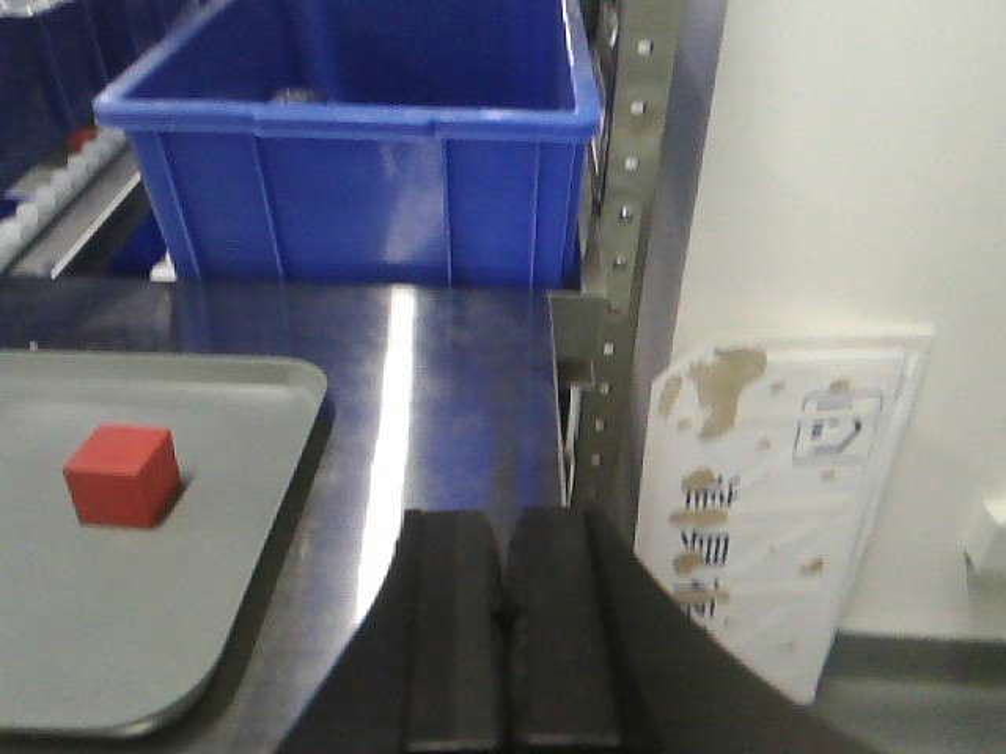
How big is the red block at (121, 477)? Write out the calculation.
Actual size ≈ 4.7 cm
Edge pixels: (119, 524), (124, 426)
Apparent size = √((124 - 119)² + (524 - 426)²) = 98 px
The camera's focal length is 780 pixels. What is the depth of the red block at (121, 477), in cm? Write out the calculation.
Depth = focal length × actual size / apparent size = 780 × 4.7 / 98 = 37.4 cm
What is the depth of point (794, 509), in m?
0.970
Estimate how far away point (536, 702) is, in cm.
7.6
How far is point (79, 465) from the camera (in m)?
0.357
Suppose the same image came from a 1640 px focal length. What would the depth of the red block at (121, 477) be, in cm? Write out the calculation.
Depth = focal length × actual size / apparent size = 1640 × 4.7 / 98 = 78.7 cm
